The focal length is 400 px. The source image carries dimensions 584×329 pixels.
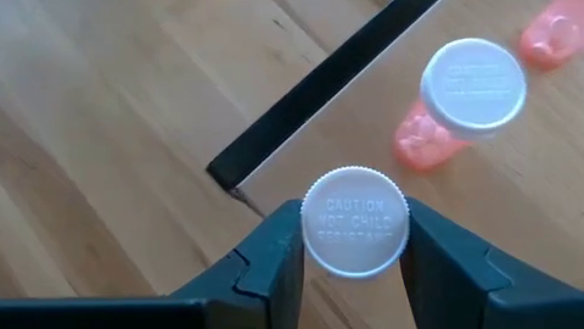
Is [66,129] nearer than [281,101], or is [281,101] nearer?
[281,101]

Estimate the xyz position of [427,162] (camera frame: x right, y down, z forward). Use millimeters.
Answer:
(54, -1, 153)

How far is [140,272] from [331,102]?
0.21m

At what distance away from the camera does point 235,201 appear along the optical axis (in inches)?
12.24

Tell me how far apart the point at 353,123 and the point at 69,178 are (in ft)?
0.84

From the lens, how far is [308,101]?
13.4 centimetres

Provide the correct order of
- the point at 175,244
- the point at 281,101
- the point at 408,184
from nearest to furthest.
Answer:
1. the point at 281,101
2. the point at 408,184
3. the point at 175,244

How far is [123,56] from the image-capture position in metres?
0.34

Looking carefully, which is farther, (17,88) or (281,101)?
(17,88)

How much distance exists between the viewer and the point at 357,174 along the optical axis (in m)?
0.10

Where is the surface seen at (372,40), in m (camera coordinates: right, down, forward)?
(0.029, -0.044, 0.138)

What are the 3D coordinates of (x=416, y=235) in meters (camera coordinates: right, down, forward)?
(0.028, 0.016, 0.086)

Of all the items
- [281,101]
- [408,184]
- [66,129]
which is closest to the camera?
[281,101]

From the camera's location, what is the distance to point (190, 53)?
0.34 metres

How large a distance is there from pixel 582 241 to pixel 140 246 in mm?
278

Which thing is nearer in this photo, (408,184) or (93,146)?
(408,184)

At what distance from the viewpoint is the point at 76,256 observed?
30.7 cm

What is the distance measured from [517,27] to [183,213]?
25.3 cm

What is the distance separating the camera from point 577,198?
6.08 inches

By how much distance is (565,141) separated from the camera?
0.524 ft

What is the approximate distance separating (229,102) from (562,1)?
24.3cm

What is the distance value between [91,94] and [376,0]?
258 mm

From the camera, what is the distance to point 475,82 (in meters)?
0.10
